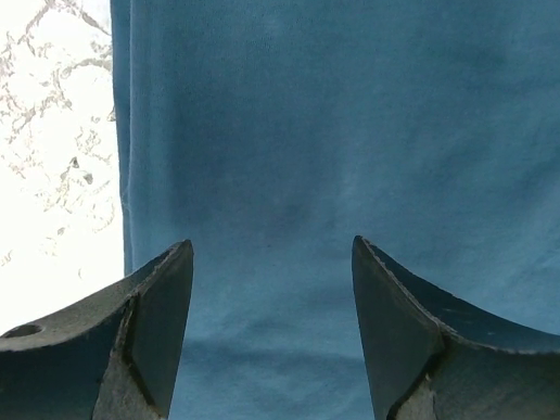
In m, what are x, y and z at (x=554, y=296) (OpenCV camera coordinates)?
(0.121, 0.038, 0.189)

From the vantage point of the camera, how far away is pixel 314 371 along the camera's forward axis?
188 mm

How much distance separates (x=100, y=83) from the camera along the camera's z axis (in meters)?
0.171

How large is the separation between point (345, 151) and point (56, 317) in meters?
0.107

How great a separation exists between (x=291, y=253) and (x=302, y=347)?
46 mm

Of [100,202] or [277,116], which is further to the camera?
[100,202]

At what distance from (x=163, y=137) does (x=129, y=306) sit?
0.075 meters

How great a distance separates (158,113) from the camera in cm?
14.6

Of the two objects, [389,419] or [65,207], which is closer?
[389,419]

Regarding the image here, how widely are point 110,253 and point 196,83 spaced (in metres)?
0.093

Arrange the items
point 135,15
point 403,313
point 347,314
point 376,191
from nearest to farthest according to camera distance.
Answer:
1. point 403,313
2. point 135,15
3. point 376,191
4. point 347,314

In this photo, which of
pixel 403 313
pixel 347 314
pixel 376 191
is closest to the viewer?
pixel 403 313

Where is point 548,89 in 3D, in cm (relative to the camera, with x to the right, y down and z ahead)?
(9.9, -4.4, 15.5)

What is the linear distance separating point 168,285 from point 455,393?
0.077m

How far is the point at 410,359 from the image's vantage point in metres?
0.088

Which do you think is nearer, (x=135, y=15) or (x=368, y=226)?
(x=135, y=15)

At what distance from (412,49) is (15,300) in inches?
7.85

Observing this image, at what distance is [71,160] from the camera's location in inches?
7.02

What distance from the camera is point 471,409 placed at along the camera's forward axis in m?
0.062

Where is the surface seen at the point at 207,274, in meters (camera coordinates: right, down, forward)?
(-0.029, 0.026, 0.172)

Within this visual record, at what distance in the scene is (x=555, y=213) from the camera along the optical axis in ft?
0.563

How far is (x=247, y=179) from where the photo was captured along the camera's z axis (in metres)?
0.157

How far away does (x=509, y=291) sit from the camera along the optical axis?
0.185 m
